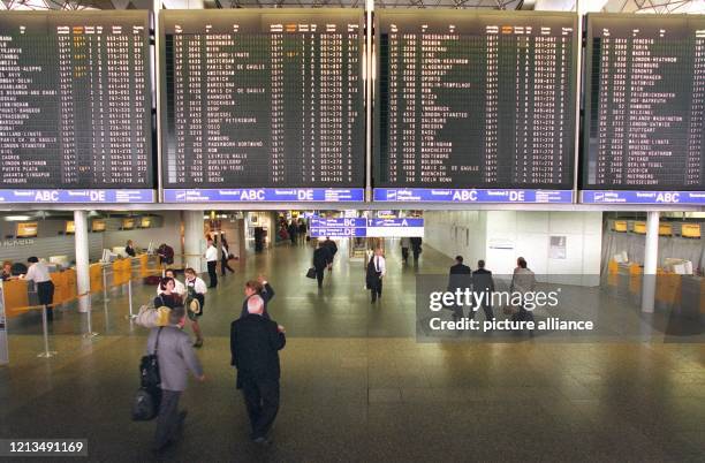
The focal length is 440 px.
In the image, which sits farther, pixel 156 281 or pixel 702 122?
pixel 156 281

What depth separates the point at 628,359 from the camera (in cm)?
722

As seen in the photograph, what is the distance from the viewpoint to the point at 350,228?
1005cm

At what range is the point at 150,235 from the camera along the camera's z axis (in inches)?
786

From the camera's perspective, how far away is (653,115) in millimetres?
7461

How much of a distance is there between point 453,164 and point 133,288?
38.2ft

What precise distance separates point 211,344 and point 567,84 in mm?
7801

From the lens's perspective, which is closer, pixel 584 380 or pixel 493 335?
pixel 584 380

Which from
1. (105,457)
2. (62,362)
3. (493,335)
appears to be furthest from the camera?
(493,335)

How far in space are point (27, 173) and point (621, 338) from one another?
444 inches

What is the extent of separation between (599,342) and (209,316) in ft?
27.4

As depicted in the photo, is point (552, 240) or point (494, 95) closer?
point (494, 95)

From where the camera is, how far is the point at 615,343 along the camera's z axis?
812cm

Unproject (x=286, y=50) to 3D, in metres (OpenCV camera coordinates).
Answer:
(-1.10, -3.02, 7.23)

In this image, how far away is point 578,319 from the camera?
10.1m

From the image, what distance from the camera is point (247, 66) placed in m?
7.24

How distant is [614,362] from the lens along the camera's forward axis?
7121mm

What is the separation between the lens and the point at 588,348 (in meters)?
7.87

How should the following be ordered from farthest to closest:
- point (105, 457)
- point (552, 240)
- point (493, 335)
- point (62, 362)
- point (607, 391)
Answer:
point (552, 240) > point (493, 335) > point (62, 362) > point (607, 391) > point (105, 457)

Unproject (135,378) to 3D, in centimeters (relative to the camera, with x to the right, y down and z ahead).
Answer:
(-322, 217, 644)

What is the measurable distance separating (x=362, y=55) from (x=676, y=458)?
21.8 ft

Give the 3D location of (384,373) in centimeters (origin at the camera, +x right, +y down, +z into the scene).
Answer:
(49, 218, 668)

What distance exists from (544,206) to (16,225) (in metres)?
15.7
